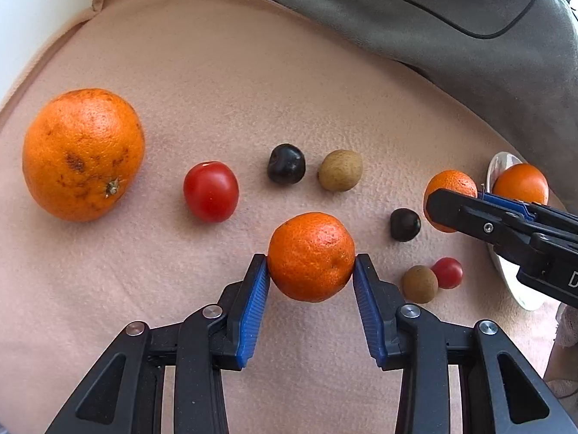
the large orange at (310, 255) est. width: 1.5 inches
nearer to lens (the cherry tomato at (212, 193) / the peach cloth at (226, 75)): the cherry tomato
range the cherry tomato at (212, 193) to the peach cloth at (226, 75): 4.0 inches
